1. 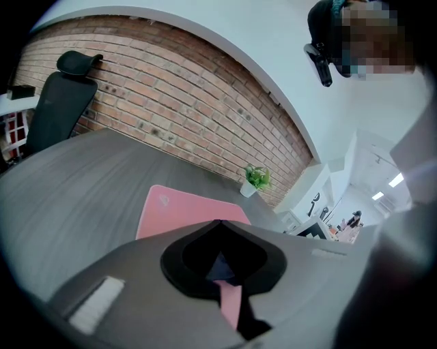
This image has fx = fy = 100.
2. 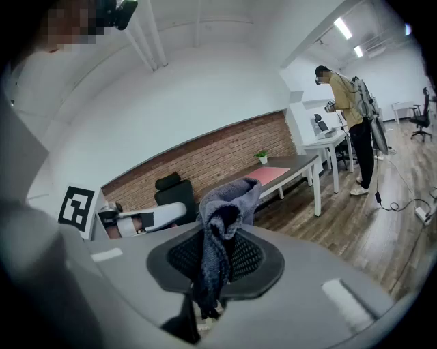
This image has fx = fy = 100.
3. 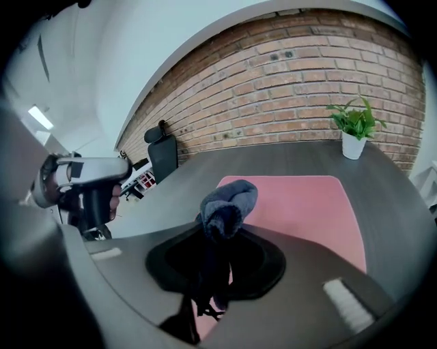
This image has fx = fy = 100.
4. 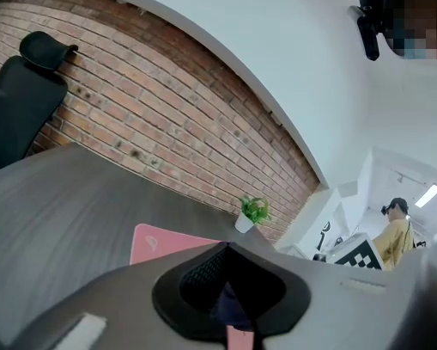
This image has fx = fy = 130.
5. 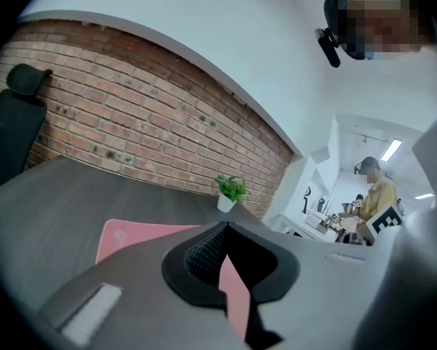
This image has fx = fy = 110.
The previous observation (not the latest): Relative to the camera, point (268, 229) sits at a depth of 110.3 centimeters.
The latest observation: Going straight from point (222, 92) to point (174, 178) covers 58.9 centimeters.
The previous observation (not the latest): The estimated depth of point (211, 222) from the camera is 59.2 centimeters.
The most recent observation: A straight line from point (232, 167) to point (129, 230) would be 68.8 centimeters long.
